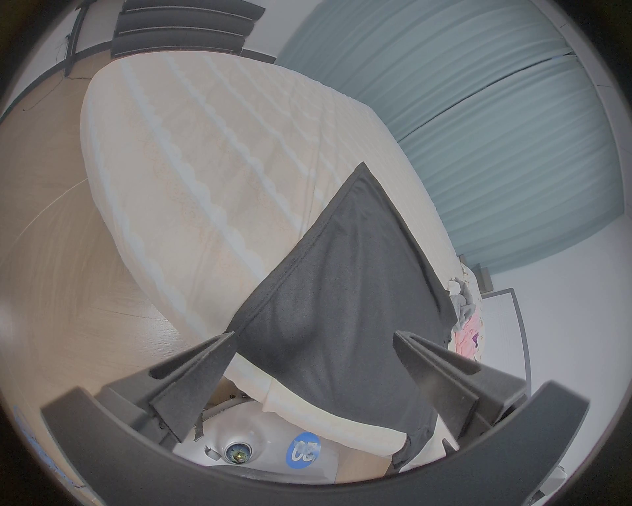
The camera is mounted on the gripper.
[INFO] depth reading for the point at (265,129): 0.219 meters
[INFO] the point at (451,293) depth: 0.584 meters
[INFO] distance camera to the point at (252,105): 0.220 meters
